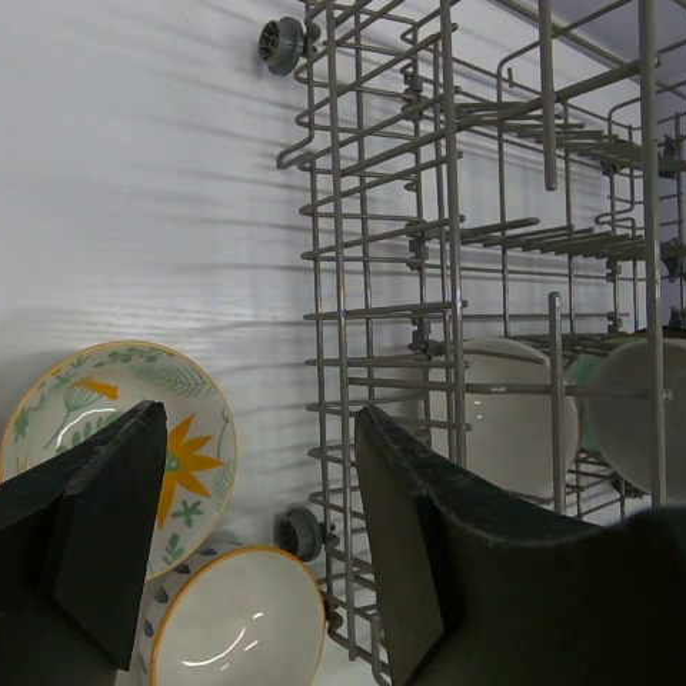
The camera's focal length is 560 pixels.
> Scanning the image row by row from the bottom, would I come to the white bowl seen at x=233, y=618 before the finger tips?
yes
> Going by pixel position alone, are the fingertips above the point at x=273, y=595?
yes
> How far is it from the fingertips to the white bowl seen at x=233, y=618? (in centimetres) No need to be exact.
25 centimetres
